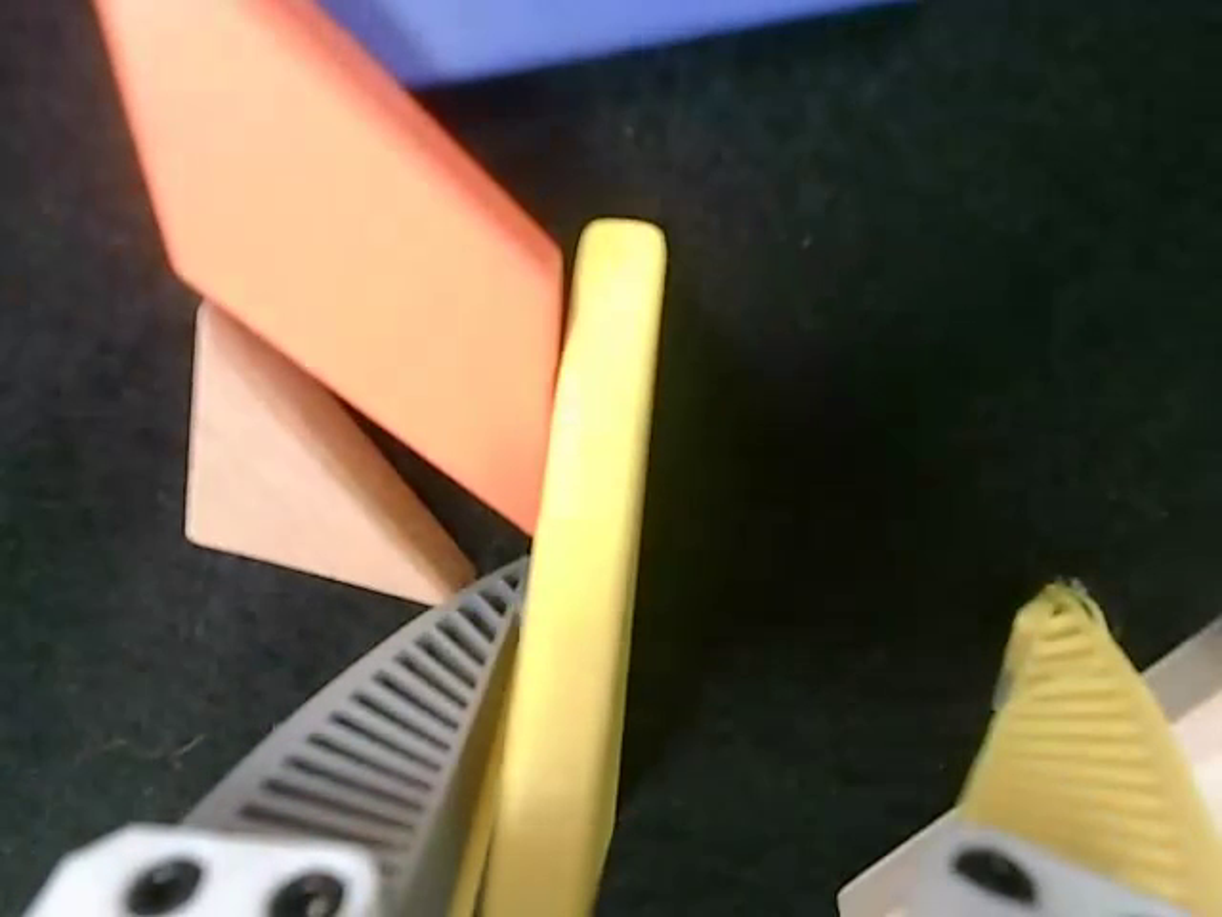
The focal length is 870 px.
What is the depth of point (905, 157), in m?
0.086
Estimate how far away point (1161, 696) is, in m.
0.116
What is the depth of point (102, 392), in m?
0.101
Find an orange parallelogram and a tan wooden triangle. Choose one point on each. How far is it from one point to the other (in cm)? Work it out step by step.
Orange parallelogram: pixel (327, 249), depth ≈ 7.9 cm
Tan wooden triangle: pixel (287, 488), depth ≈ 10.2 cm
Gap across the image ≈ 2.6 cm
Depth gap = 10.2 - 7.9 = 2.3 cm
Distance = sqrt(gap across the image^2 + depth gap^2) = sqrt(2.6^2 + 2.3^2) = 3.5 cm
